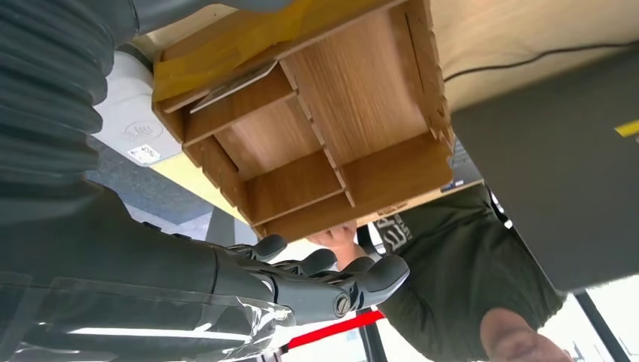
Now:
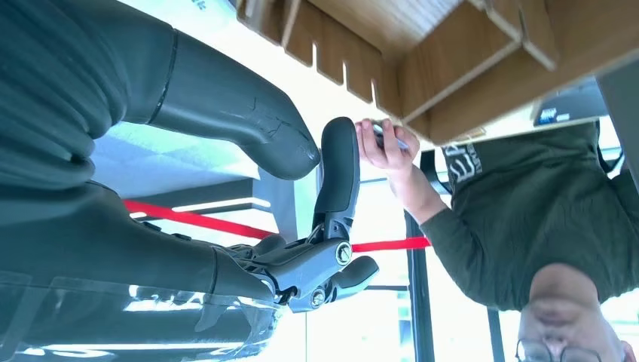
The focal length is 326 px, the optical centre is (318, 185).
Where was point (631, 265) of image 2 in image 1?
[544, 297]
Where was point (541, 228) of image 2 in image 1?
[472, 279]
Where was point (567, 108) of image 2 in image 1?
[460, 176]
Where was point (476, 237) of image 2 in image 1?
[423, 299]
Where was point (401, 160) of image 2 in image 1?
[344, 236]
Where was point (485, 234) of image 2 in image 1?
[429, 295]
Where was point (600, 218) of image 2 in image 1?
[512, 261]
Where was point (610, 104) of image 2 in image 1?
[483, 172]
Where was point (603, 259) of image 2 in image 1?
[526, 296]
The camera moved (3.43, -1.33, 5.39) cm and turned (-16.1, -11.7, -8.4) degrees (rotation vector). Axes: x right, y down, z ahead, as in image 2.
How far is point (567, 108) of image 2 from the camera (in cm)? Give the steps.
Same point in image 1: (460, 176)
Lens distortion: small
Corrected for the turn = (460, 176) rotated by (16.1, 11.7, 8.4) degrees = (564, 104)
Parallax in y = 104 - 108 = -4 px, too small to triangulate
Depth ~ 45.6 cm
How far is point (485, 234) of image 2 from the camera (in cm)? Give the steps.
Same point in image 1: (429, 295)
Lens distortion: small
Corrected for the turn = (429, 295) rotated by (16.1, 11.7, 8.4) degrees = (488, 225)
Parallax in y = 225 - 234 = -9 px, too small to triangulate
Depth ~ 75.9 cm
